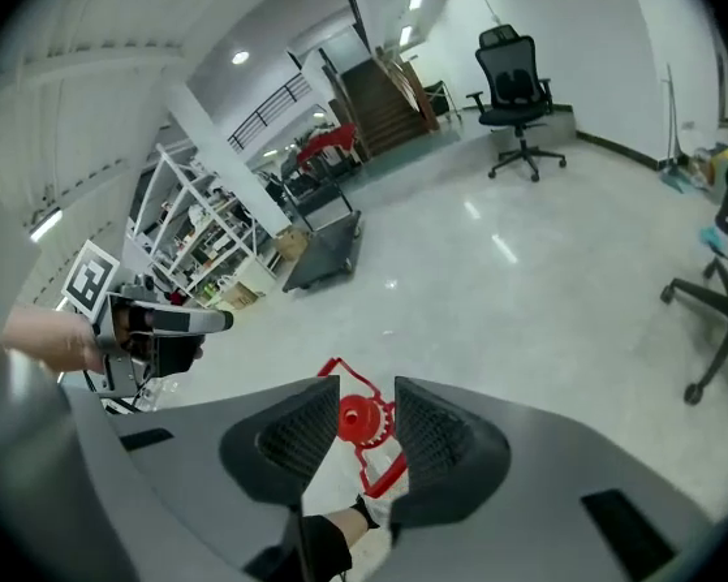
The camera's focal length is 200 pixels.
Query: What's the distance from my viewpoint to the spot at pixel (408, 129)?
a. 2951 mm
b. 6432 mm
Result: a
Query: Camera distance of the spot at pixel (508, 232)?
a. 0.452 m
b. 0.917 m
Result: b
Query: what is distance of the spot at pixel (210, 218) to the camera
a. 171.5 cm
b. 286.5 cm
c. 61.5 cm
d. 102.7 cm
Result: a
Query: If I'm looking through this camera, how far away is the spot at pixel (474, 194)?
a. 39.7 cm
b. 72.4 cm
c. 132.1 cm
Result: c
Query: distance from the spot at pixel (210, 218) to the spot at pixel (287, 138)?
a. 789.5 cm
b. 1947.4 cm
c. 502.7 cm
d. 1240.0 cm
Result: a
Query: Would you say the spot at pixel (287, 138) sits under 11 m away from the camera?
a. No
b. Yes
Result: b
